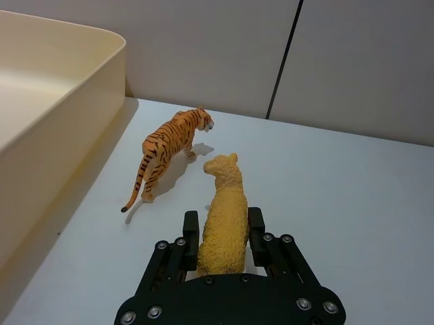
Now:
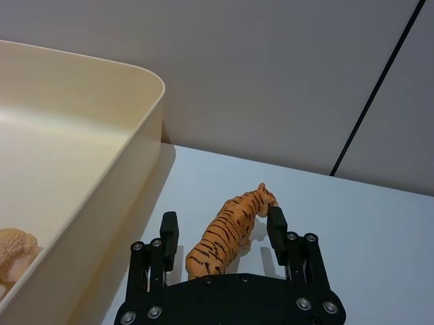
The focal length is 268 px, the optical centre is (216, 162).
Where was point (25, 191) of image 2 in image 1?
[13, 128]
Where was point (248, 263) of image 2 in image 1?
[195, 168]
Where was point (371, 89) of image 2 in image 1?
[284, 42]
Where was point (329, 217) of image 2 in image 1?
[260, 142]
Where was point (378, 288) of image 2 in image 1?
[291, 182]
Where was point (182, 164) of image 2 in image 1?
[144, 110]
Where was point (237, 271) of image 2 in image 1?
[186, 173]
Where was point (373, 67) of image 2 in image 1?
[282, 24]
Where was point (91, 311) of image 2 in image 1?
[76, 194]
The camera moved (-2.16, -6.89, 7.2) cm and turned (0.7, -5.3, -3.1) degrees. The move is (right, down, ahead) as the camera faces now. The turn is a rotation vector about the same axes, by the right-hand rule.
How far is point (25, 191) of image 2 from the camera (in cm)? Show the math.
Same point in image 1: (13, 128)
Lens distortion: small
Corrected for the turn = (13, 128) rotated by (-0.7, 5.3, 3.1) degrees = (52, 124)
Parallax in y = 124 - 191 = -67 px
Pixels from centre = 124 - 162 = -38 px
Depth = (focal length * move down - pixels from centre * move ahead) / parallax = (268 * (-6.89) - (-38) * 7.2) / (-67) = (-1846.52 - (-273.6)) / (-67) = -1572.92 / (-67) = 23.5 cm
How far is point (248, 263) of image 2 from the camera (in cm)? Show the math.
Same point in image 1: (195, 168)
Lens distortion: small
Corrected for the turn = (195, 168) rotated by (-0.7, 5.3, 3.1) degrees = (219, 171)
Parallax in y = 171 - 263 = -92 px
Pixels from centre = 171 - 162 = 9 px
Depth = (focal length * move down - pixels from centre * move ahead) / parallax = (268 * (-6.89) - 9 * 7.2) / (-92) = (-1846.52 - 64.8) / (-92) = -1911.32 / (-92) = 20.8 cm
